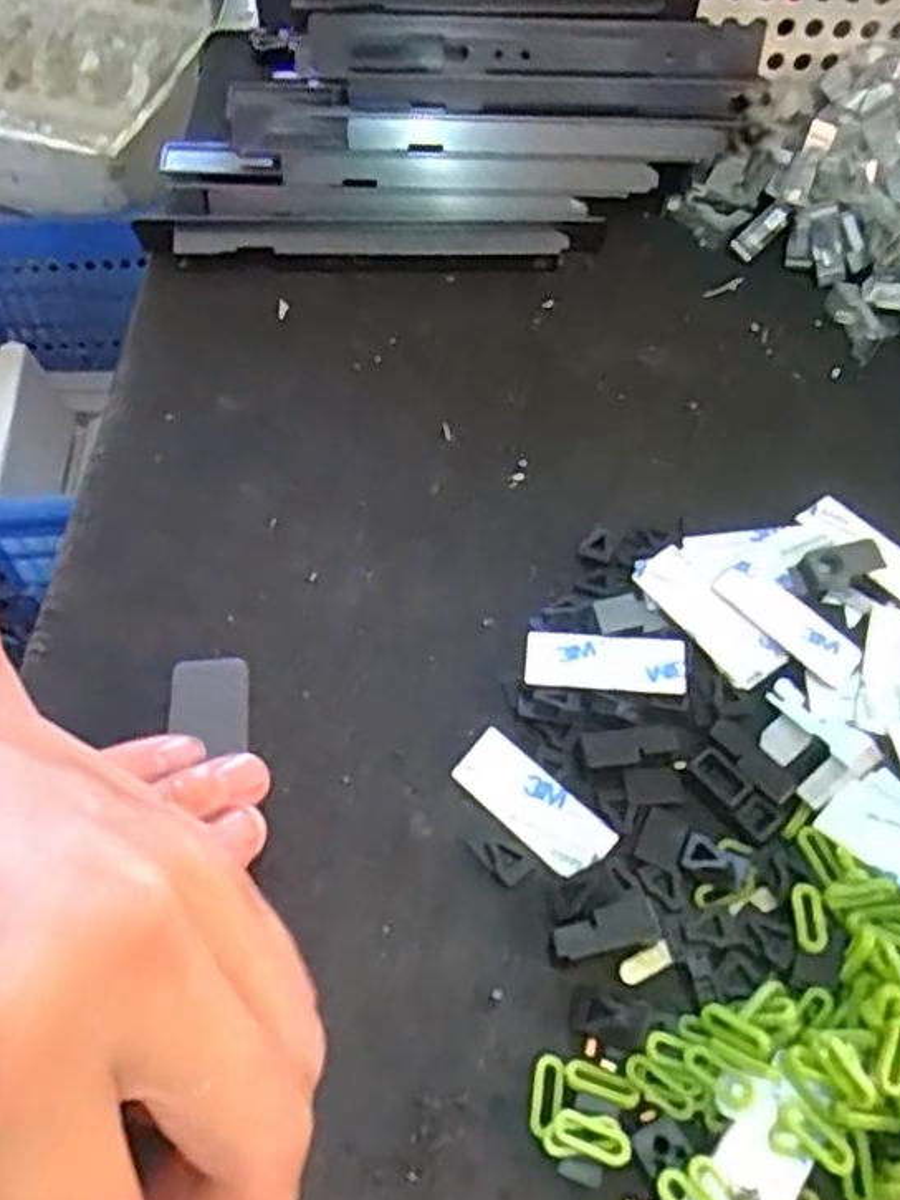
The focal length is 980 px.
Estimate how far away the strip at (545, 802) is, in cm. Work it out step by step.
Edge pixels: (470, 747), (598, 862)
True size ~ 5.2 cm
Size in the image = sqrt((598 - 470)**2 + (862 - 747)**2) = 172 px
Depth = focal length * true size / size in the image = 980 * 5.2 / 172 = 29.6 cm
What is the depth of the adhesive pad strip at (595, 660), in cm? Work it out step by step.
Edge pixels: (525, 656), (688, 667)
True size ~ 5.4 cm
Size in the image = sqrt((688 - 525)**2 + (667 - 656)**2) = 163 px
Depth = focal length * true size / size in the image = 980 * 5.4 / 163 = 32.5 cm
